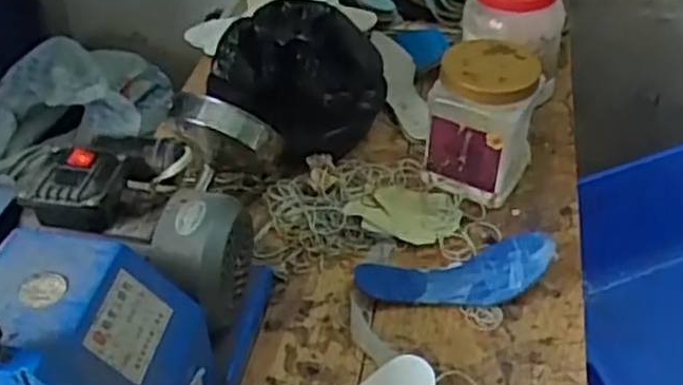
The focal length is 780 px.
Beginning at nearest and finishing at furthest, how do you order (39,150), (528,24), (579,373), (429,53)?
(579,373) → (528,24) → (429,53) → (39,150)

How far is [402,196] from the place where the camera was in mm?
1006

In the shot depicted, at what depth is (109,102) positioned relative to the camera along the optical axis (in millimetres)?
1463

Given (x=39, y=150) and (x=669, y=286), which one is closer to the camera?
(x=669, y=286)

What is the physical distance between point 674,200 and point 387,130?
51.0cm

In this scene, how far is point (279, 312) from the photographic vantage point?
877mm

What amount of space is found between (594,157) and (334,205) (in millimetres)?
857

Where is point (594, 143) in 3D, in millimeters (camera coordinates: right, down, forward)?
(533, -102, 1631)

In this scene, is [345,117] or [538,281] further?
[345,117]

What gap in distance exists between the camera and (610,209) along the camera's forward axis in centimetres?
125.6

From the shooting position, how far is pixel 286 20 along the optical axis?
3.586 ft

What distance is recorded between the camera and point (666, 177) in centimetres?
125.7

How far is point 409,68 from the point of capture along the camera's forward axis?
1.192 metres

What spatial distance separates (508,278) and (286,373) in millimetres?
272

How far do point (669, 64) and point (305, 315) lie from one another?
1.046 meters

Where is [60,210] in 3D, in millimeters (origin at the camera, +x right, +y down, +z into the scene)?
(-255, 16, 706)

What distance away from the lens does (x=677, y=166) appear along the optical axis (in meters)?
1.257

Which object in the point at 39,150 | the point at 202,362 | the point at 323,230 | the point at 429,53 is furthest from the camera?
the point at 39,150

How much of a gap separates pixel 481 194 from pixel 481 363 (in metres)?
0.252

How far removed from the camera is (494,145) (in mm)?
934

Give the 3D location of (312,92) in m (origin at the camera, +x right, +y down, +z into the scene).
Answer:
(-0.039, -0.136, 1.052)

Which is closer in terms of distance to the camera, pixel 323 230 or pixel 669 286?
pixel 323 230

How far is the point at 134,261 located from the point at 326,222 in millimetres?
353
